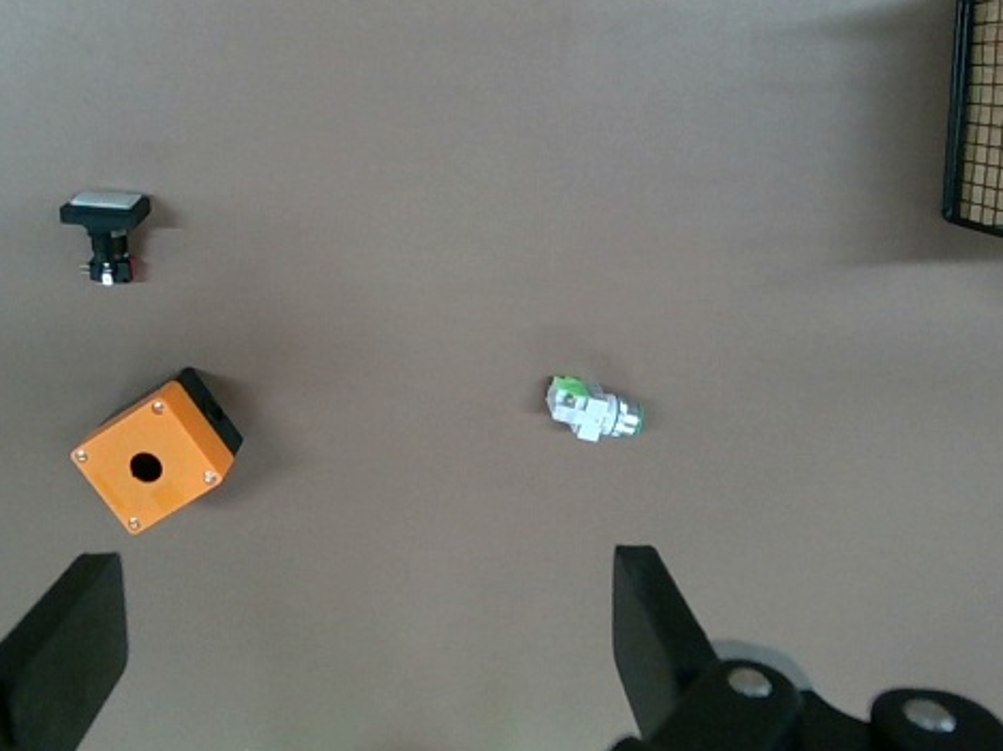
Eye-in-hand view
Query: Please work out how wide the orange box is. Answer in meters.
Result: 0.095
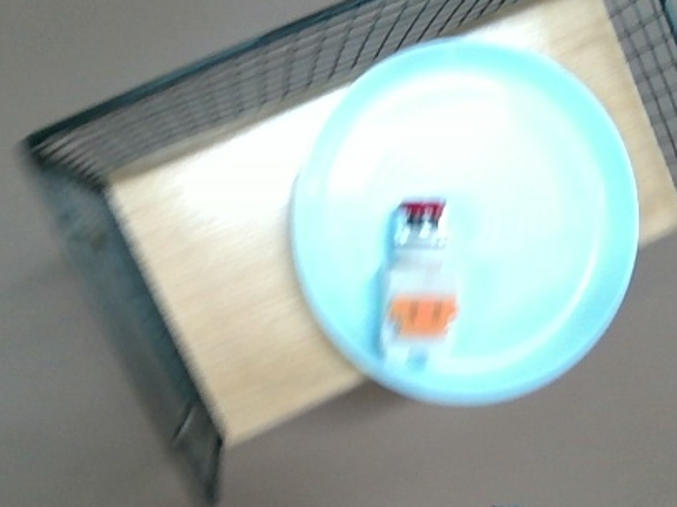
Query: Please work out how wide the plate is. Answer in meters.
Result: 0.181
